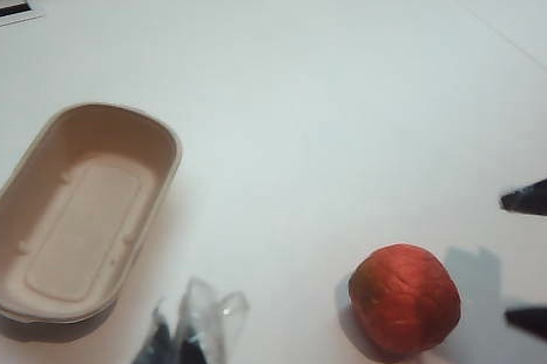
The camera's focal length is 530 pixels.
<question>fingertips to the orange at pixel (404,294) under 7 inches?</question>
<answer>no</answer>
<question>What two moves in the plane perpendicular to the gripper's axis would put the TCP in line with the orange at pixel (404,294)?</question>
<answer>right: 5.1 inches, down: 7.5 inches</answer>
